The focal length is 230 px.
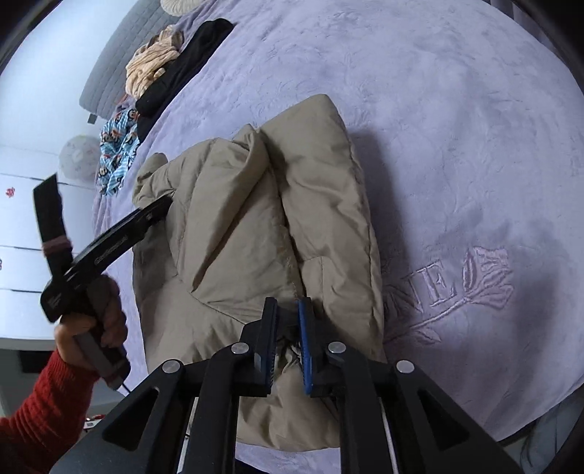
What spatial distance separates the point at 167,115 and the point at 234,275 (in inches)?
24.70

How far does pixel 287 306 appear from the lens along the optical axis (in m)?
0.140

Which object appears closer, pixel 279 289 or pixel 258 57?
pixel 279 289

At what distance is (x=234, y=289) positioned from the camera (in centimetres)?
15.5

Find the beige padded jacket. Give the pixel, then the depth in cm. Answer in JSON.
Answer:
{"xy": [263, 237], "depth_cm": 15.2}

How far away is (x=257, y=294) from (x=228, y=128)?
26.9 centimetres

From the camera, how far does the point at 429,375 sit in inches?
4.54

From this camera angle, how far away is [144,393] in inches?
2.04

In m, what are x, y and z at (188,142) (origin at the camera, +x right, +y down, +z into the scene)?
(-0.201, -0.222, 0.394)

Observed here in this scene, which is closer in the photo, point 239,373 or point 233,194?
point 239,373

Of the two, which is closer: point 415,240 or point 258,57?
point 415,240

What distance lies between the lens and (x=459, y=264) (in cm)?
12.0

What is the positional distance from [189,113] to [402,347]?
1.834 ft

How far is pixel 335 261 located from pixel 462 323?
0.101m

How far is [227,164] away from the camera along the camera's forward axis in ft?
0.527

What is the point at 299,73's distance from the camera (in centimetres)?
23.1

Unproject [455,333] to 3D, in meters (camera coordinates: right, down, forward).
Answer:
(0.114, 0.057, 0.112)

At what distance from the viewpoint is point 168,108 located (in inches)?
20.06

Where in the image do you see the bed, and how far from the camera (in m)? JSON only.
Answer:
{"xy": [456, 128], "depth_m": 0.125}
